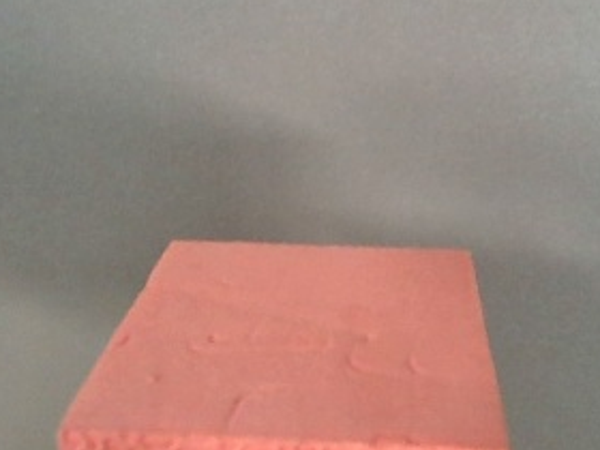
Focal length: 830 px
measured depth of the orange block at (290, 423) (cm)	11.3
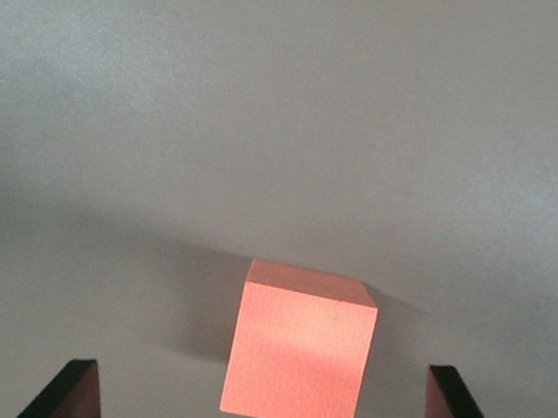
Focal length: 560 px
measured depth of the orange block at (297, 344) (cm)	24.7
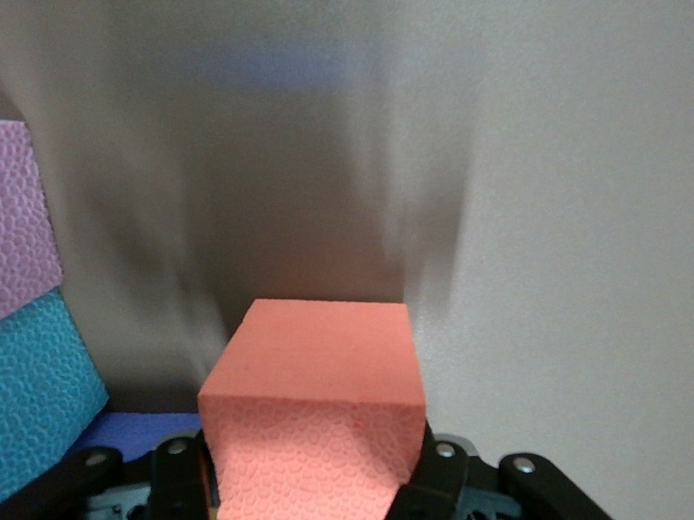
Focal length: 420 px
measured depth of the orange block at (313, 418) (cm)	10.8
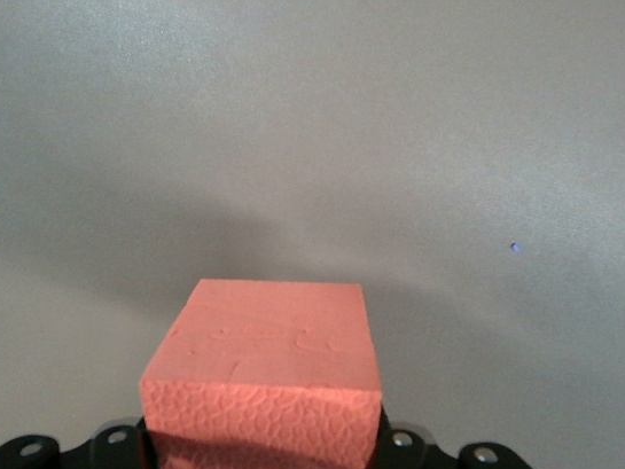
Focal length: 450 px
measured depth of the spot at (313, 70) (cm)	22.3
